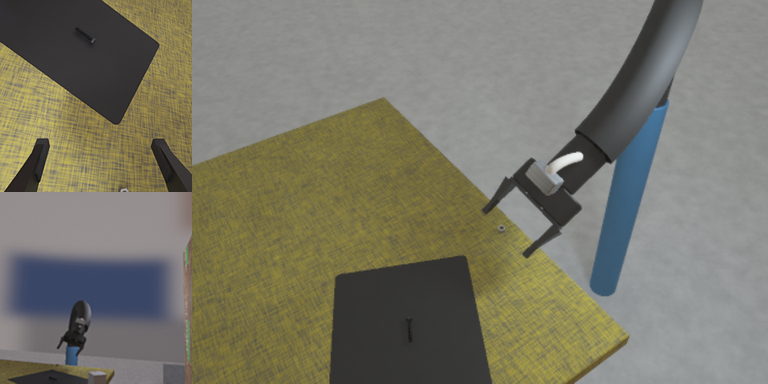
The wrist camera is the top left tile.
the bolt at (85, 35) or the spot at (122, 145) nearer to camera

The spot at (122, 145).

Which one's nearer, the spot at (100, 71) or the spot at (130, 37)?

The spot at (100, 71).

Which is closer to where the photo was taken from, the spot at (13, 99) or the spot at (52, 62)?

The spot at (13, 99).

how far the spot at (107, 177) from the bolt at (85, 35)
I need it in cm.

22.4 cm.

